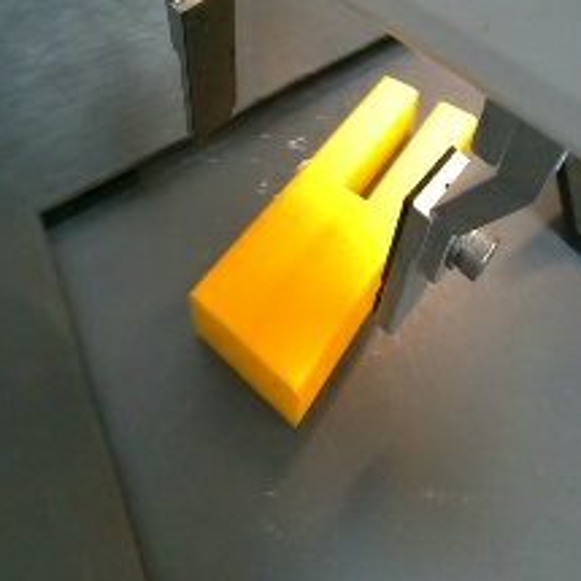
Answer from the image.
Operator: distance from camera to point (x=185, y=552)? Round it.
Robot: 0.13 m
Operator: Need depth of point (x=436, y=431) from the camera. Round it.
Robot: 0.15 m
Operator: Work out how far point (x=66, y=147) is from the camera's viewpoint. Round it.
Robot: 0.20 m
Operator: What depth does the camera see point (x=255, y=131) at? Round it.
Robot: 0.24 m
Operator: Which has more distance from the camera: point (x=120, y=301) or point (x=422, y=190)?
Robot: point (x=120, y=301)
Operator: For this image, determine the depth of point (x=576, y=441). Round it.
Robot: 0.15 m
